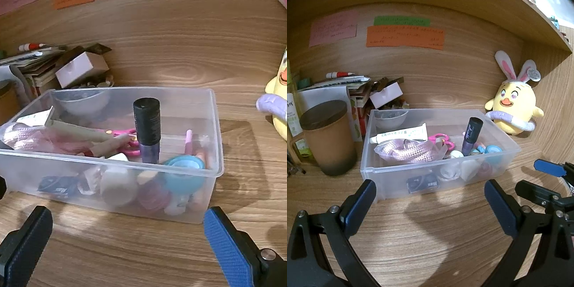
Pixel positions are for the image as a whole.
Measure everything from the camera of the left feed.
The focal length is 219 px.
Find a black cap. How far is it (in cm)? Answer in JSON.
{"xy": [148, 130], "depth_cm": 21.1}
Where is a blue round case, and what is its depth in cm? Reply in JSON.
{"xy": [180, 170], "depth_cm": 15.5}
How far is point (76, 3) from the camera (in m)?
0.332
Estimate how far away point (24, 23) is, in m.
0.378
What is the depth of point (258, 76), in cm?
32.1
